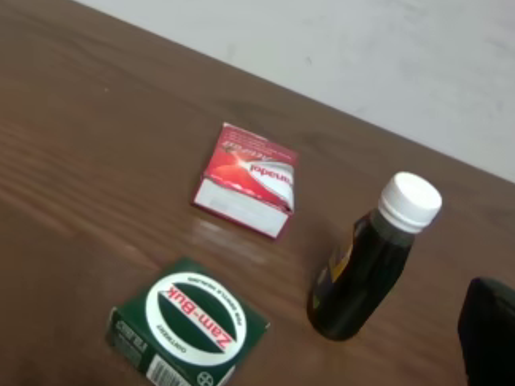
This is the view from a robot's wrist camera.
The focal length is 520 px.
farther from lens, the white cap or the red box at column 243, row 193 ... the red box
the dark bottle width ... 3.2 cm
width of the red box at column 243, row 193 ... 6.5 cm
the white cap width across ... 2.9 cm
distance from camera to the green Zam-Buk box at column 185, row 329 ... 25.8 cm
